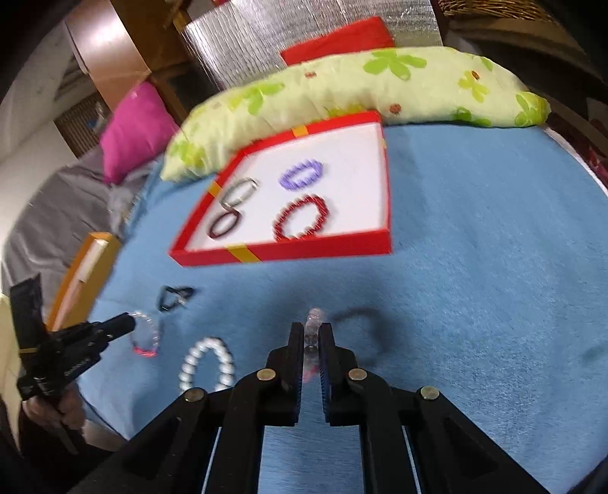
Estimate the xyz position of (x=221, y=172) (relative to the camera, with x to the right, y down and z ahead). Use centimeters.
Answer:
(-14.8, -16.5, 35.8)

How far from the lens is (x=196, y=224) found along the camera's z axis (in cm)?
31.0

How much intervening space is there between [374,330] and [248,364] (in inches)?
3.90

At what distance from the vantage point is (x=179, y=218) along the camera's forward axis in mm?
397

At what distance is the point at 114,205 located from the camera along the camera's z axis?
568mm

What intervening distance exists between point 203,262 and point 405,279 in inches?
8.56

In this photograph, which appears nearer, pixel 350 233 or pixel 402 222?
pixel 350 233

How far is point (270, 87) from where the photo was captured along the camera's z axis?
298mm

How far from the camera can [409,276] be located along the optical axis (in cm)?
16.4

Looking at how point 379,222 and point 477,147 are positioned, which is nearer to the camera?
point 379,222

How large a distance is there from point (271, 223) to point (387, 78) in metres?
0.275

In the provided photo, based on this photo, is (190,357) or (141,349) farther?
(141,349)

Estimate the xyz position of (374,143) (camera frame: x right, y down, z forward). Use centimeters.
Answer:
(9.2, -17.2, 28.2)

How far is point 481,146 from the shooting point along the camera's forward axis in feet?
0.727

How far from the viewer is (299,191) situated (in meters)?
0.271

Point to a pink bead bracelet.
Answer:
(314, 317)

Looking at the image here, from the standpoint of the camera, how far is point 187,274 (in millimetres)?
272

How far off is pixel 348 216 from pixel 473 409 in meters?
0.193
